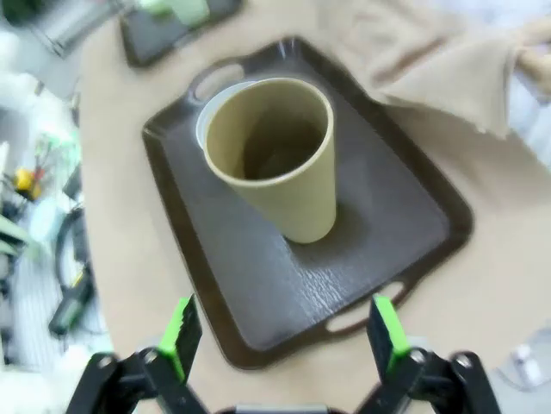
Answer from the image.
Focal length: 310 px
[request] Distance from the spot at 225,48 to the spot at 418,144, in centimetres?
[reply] About 37.1 centimeters, straight-line.
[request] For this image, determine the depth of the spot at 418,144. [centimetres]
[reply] Somewhere near 33.8 centimeters.
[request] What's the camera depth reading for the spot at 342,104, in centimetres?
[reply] Estimated at 38.2 centimeters.
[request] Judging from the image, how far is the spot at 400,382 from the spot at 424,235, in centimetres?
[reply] Straight line: 25.0 centimeters.
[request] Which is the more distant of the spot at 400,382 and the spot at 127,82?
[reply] Looks like the spot at 127,82.
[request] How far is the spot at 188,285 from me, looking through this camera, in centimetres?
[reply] Maybe 35.1 centimeters.
